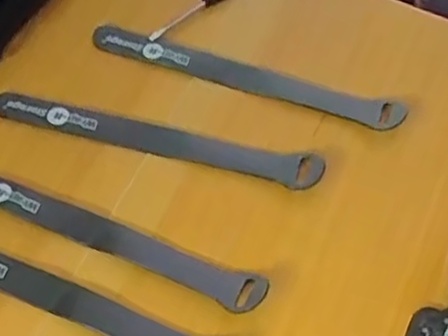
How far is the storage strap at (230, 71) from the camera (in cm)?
38.7
